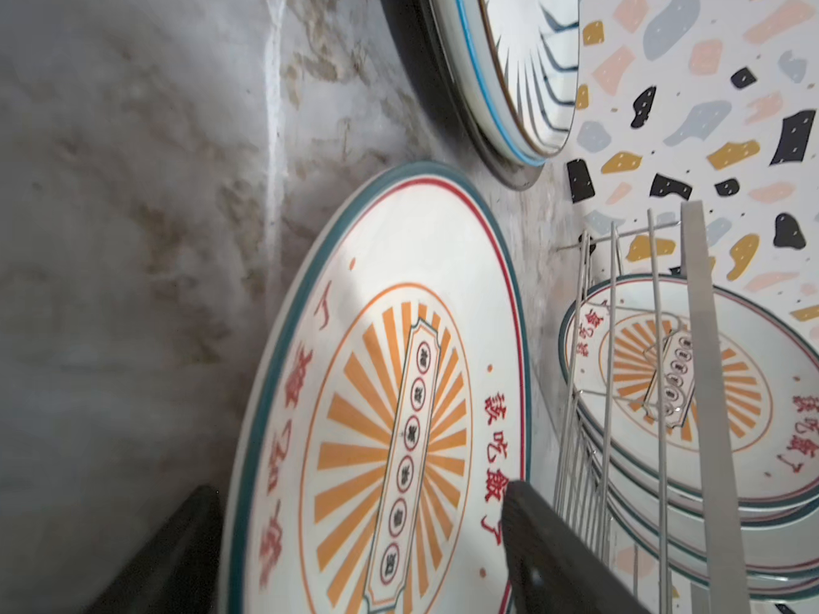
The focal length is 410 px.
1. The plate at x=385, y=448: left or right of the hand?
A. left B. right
B
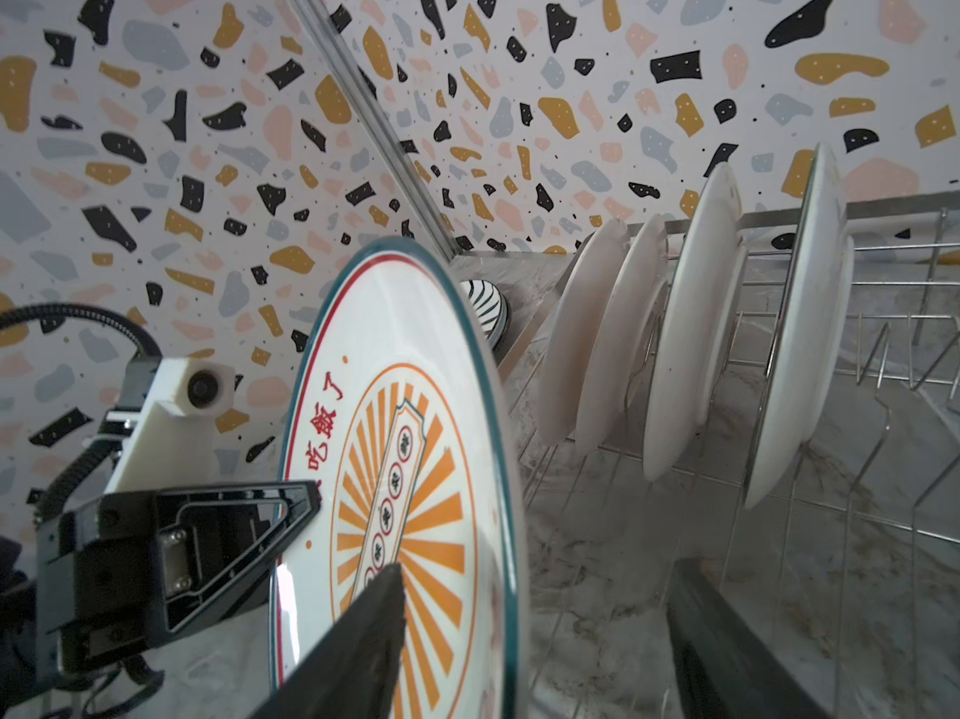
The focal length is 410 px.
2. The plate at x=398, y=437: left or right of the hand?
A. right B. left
B
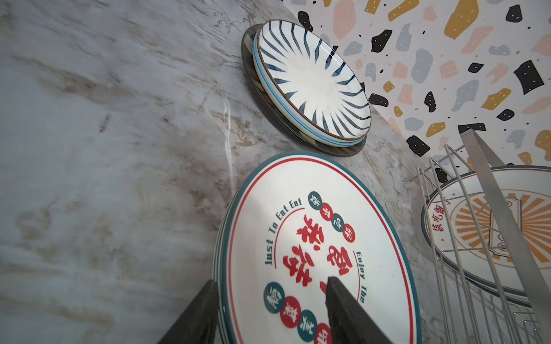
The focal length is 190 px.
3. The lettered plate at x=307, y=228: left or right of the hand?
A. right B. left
A
